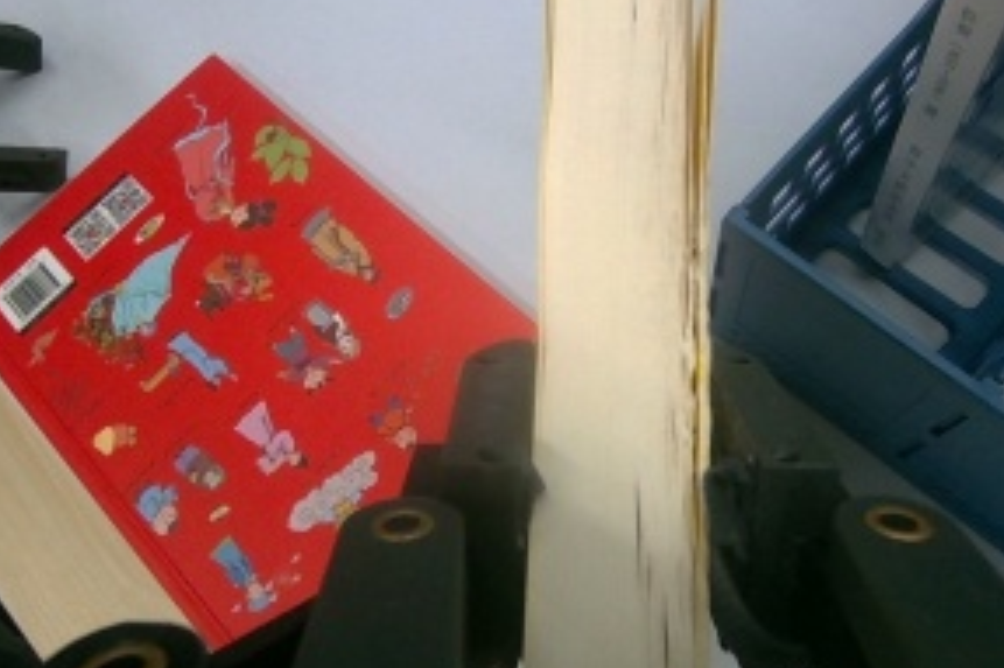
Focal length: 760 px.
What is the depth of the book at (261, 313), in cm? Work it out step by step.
Actual size ≈ 17.4 cm
Opposite edges: (88, 486), (383, 192)
Size in pixels = √((383 − 88)² + (486 − 192)²) = 416 px
Depth = focal length × actual size / size in pixels = 760 × 17.4 / 416 = 31.8 cm
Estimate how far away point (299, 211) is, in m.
0.338
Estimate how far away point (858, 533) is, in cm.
6.9
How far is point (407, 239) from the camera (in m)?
0.326
